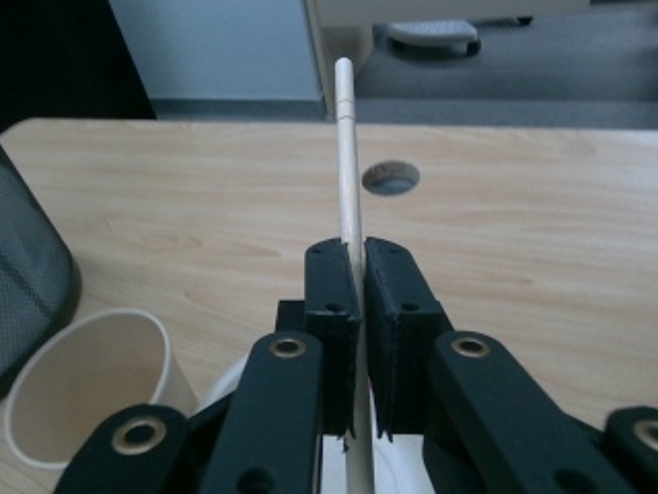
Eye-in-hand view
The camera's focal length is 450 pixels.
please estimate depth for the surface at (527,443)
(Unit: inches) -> It's about 2.0 inches away.
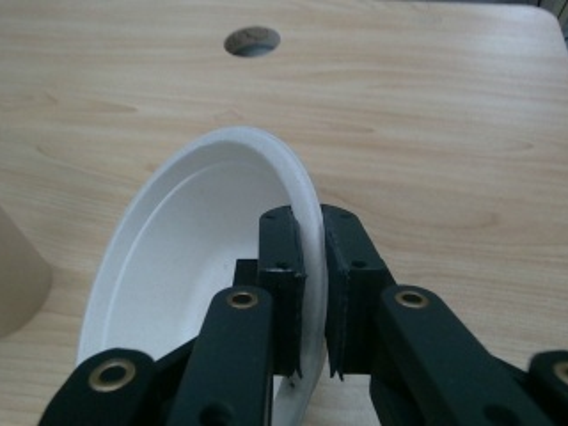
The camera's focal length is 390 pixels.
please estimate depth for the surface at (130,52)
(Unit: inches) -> It's about 13.7 inches away.
